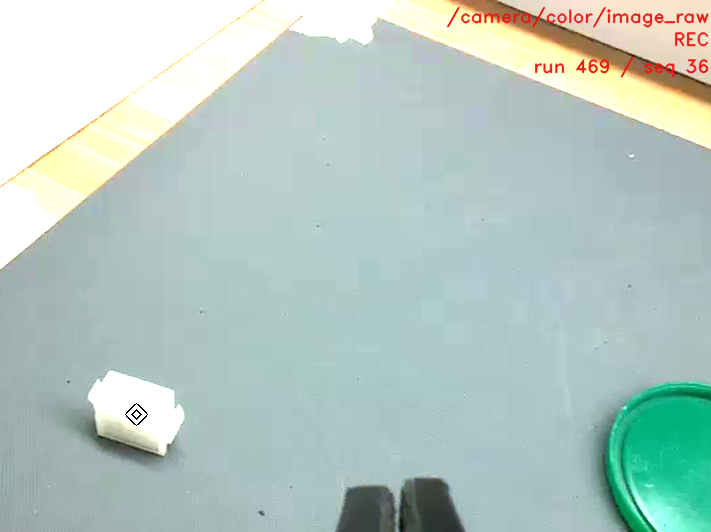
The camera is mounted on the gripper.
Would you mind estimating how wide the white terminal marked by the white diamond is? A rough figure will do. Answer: around 3cm
